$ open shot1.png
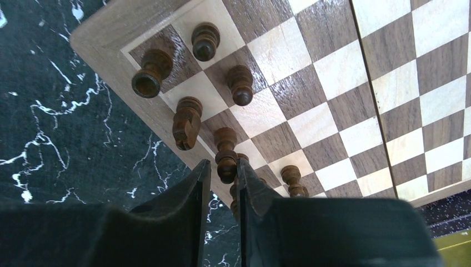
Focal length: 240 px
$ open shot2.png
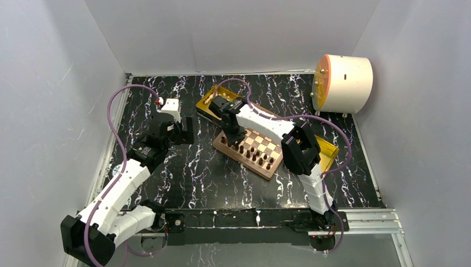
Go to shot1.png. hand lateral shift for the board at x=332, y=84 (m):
right by 0.071
